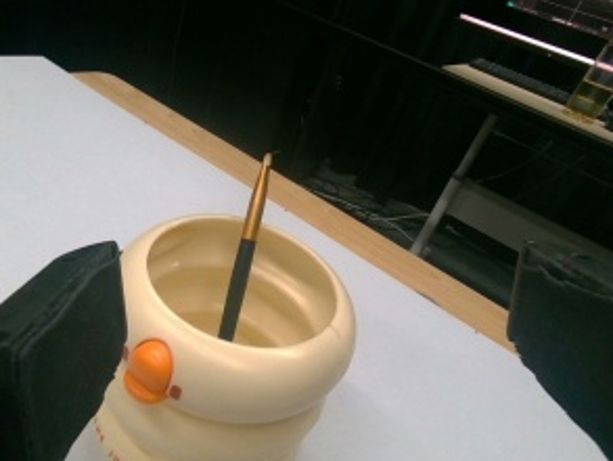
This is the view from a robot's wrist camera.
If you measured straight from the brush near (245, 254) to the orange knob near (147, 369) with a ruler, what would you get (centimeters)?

7.6 centimeters

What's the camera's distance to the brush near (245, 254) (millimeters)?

207 millimeters

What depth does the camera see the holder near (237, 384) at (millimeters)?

147 millimeters

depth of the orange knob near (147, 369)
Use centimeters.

14.2 centimeters

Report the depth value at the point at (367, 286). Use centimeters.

38.7 centimeters

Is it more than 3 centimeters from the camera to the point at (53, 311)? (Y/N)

Y

